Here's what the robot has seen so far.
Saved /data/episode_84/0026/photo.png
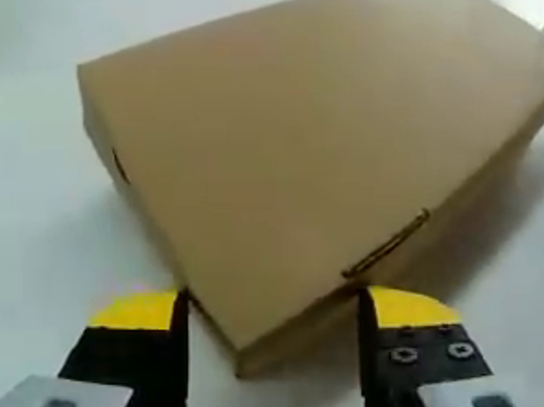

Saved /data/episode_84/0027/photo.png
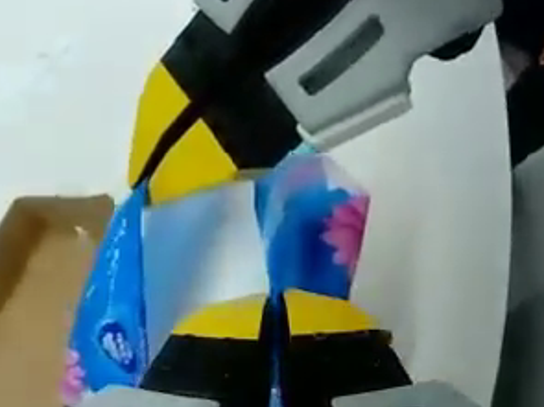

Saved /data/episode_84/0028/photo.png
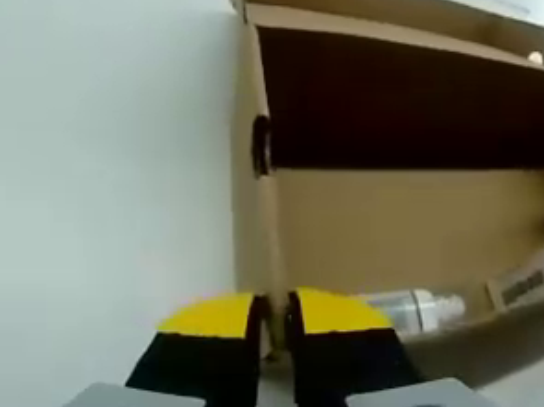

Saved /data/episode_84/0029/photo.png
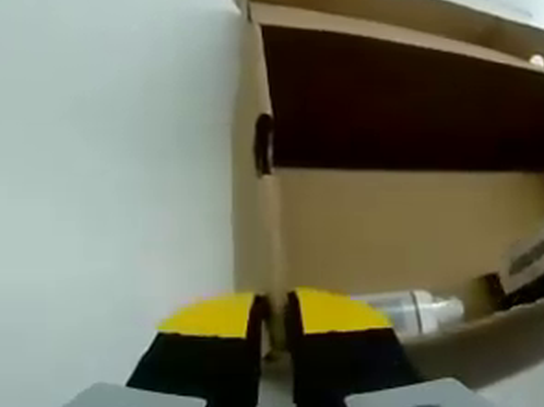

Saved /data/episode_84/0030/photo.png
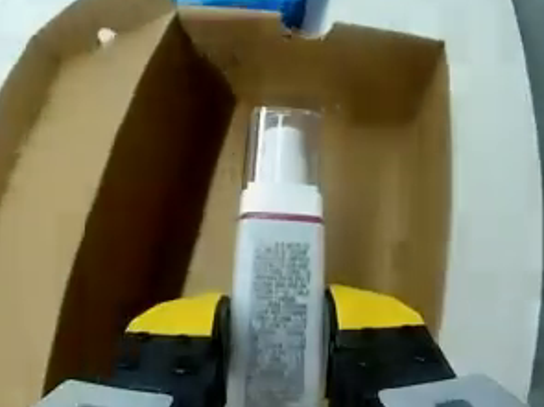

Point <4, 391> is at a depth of 15.4 centimetres.
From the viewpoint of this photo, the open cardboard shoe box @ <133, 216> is 19.7 centimetres away.
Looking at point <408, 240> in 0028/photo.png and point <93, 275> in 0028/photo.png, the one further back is point <408, 240> in 0028/photo.png.
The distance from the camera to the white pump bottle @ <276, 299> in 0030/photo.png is 11.1 centimetres.
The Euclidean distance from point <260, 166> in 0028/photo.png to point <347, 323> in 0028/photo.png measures 6.8 centimetres.
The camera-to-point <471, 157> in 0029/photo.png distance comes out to 27.9 centimetres.
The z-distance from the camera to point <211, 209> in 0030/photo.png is 25.2 centimetres.
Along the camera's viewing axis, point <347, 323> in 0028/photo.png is 9.6 centimetres out.
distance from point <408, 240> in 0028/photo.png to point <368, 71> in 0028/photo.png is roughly 10.8 centimetres
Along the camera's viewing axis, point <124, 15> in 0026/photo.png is 37.4 centimetres out.
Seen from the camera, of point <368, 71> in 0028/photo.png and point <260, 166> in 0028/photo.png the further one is point <368, 71> in 0028/photo.png.
